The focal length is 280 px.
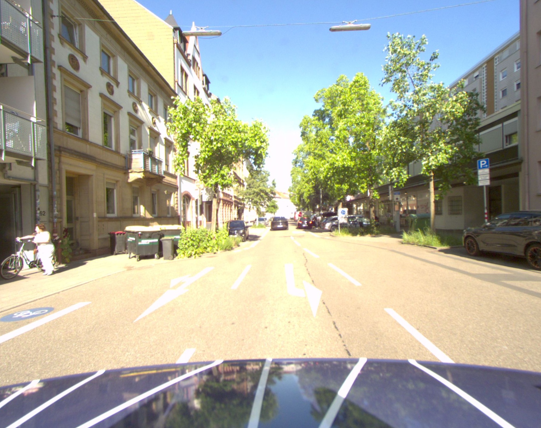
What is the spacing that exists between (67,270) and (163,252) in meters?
3.18

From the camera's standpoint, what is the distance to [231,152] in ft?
42.2

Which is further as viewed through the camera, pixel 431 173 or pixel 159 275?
pixel 431 173

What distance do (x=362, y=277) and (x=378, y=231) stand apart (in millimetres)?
15097

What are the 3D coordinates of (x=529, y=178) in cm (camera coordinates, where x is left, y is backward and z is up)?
(-1155, -1253, 158)

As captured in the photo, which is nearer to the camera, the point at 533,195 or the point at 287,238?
the point at 533,195

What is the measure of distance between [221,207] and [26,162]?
29.2 m

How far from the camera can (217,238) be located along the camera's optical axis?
1419cm

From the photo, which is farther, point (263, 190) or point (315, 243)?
point (263, 190)

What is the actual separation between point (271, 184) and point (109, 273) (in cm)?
2975

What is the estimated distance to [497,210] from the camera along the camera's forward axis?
20.9 meters

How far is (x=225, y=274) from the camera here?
841 centimetres

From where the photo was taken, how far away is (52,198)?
9.67 m

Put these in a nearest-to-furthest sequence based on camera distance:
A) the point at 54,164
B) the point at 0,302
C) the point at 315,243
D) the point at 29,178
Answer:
the point at 0,302
the point at 29,178
the point at 54,164
the point at 315,243

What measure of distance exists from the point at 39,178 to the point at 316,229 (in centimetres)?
2621

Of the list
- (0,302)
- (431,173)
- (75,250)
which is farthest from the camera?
(431,173)

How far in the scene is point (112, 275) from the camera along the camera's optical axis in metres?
9.04

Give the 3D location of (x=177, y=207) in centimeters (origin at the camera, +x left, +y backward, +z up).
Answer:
(715, -2135, 49)

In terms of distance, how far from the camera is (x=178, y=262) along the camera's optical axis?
37.2ft

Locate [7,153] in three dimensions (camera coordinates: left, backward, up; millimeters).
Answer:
(6576, -6951, 1502)

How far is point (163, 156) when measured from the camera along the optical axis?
757 inches

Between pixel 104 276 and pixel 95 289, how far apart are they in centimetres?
165

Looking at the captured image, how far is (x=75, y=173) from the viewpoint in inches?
429
